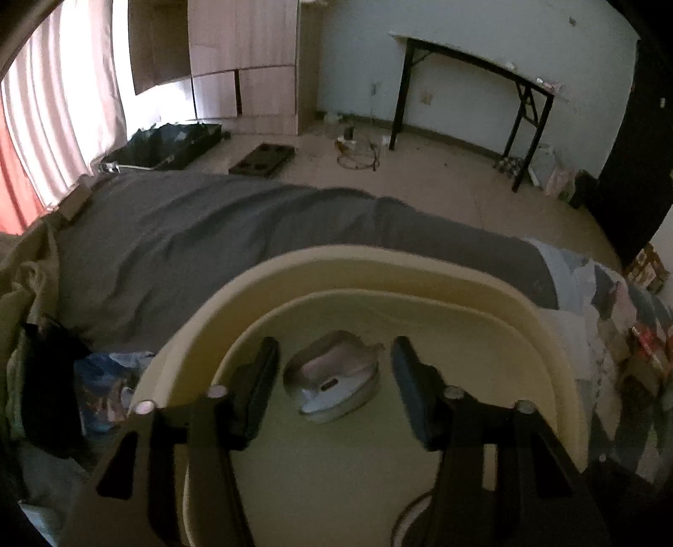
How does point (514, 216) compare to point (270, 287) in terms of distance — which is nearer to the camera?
point (270, 287)

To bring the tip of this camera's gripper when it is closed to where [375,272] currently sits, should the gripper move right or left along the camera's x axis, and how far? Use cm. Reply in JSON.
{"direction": "right", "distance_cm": 2.4}

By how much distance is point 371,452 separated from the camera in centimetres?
11.9

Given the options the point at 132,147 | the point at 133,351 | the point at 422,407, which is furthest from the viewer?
the point at 132,147

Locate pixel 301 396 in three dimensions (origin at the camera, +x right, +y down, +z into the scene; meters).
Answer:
(-0.012, 0.047, 0.094)

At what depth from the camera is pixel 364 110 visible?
1.589 m

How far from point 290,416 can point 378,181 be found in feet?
3.917

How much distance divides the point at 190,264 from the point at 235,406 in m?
0.151

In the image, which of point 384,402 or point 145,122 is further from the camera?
point 145,122

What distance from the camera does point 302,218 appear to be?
21.2 cm

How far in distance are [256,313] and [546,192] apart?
86.65 inches

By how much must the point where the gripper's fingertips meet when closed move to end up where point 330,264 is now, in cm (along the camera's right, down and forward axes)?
(-0.1, -4.2, 1.0)

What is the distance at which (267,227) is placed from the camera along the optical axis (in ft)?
0.674

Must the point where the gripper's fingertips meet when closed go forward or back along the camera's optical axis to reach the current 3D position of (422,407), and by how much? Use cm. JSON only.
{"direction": "back", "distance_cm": 6.3}

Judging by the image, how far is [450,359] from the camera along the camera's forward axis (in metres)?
0.137

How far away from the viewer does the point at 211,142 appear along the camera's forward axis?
1.285 meters

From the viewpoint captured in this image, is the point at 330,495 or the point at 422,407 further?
the point at 330,495

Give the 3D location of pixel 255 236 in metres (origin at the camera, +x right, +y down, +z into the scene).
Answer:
(-0.062, -0.033, 0.200)

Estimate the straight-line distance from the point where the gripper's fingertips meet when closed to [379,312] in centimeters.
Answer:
3.2

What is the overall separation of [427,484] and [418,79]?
1.981m

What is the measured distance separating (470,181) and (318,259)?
1.520 m

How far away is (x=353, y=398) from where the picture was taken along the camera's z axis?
93 millimetres

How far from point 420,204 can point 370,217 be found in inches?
38.65

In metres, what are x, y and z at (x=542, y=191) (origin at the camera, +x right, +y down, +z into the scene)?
(1.612, -0.663, 1.426)

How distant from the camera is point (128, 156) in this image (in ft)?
3.370

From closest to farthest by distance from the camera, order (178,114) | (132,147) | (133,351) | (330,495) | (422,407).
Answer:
(422,407), (330,495), (133,351), (132,147), (178,114)

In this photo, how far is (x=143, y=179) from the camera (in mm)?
251
